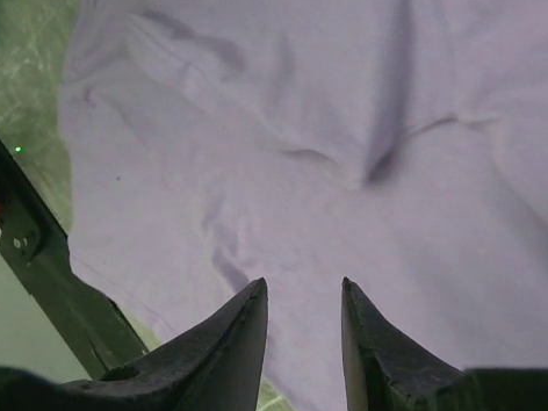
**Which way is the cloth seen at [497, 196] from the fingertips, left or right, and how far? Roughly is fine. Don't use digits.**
right: three inches

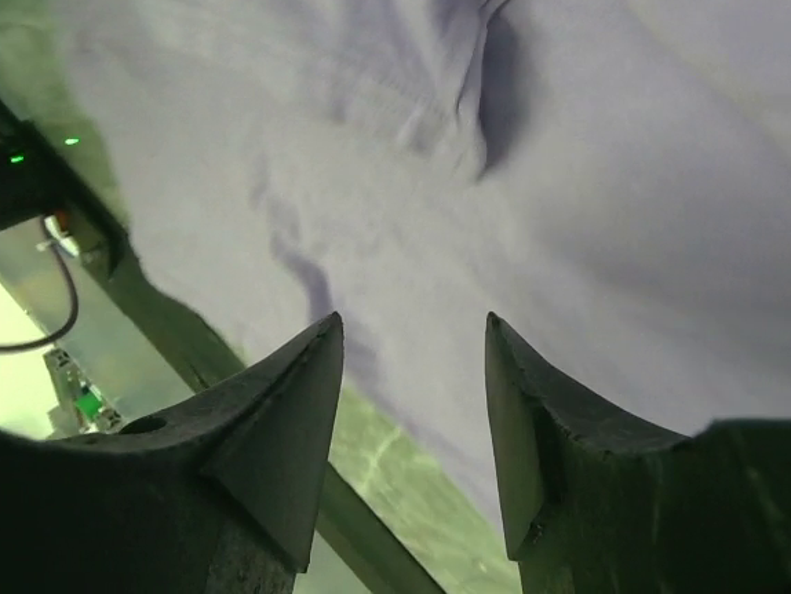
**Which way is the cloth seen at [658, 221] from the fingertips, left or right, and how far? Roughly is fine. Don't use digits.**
right: three inches

